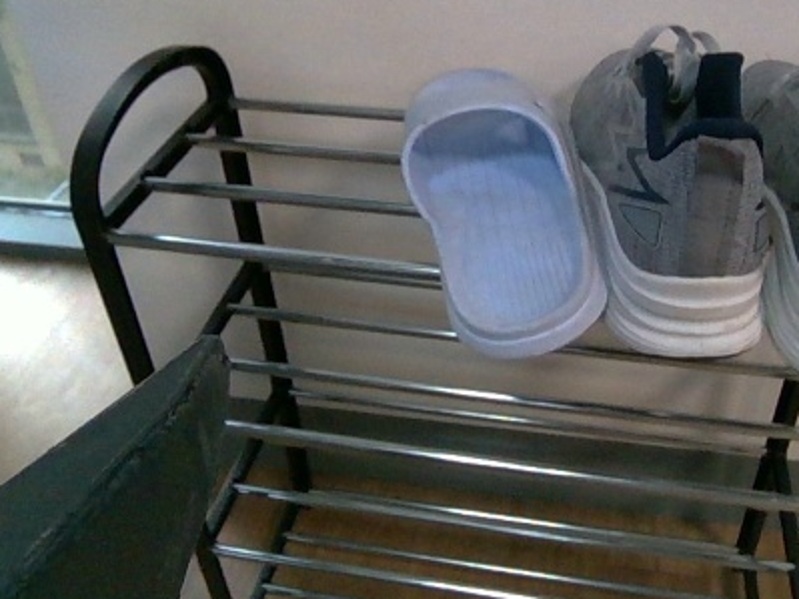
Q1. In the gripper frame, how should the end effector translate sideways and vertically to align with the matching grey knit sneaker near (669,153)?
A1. 6.8 cm right, then 9.3 cm down

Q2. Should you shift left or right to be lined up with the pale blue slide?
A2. left

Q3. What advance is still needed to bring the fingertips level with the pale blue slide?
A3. 36.6 cm

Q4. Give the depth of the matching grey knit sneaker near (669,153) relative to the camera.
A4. 35.2 cm

